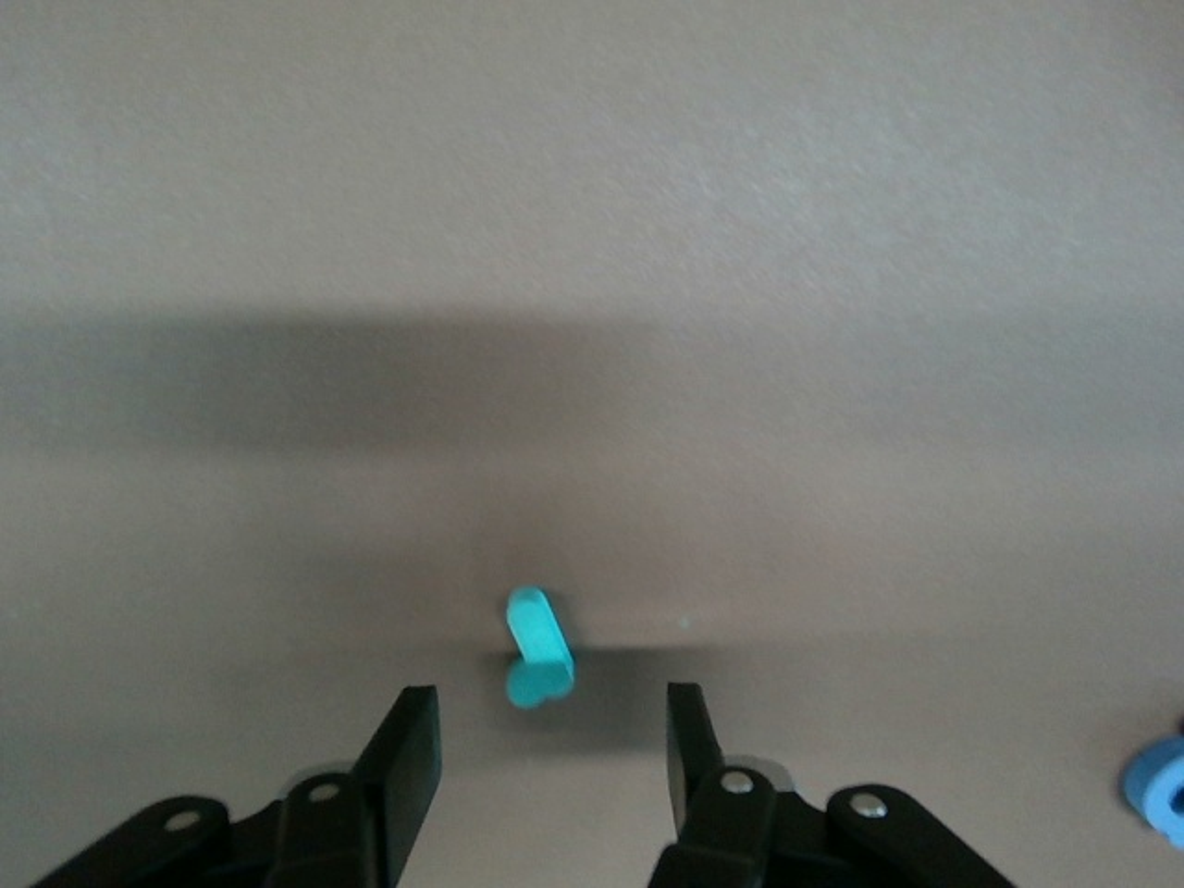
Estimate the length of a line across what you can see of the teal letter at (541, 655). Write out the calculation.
Actual size ≈ 2.7 cm
Edges: (541, 589), (541, 703)
Apparent size = 703 - 589 = 114 px
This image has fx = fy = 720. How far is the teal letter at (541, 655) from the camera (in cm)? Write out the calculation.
Distance = focal length * actual size / apparent size = 720 * 2.7 / 114 = 17.1 cm
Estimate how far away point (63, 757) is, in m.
0.174
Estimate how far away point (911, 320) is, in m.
0.157
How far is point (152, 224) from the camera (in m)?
0.147
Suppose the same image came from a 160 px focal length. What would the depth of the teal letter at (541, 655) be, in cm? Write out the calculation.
Distance = focal length * actual size / apparent size = 160 * 2.7 / 114 = 3.8 cm
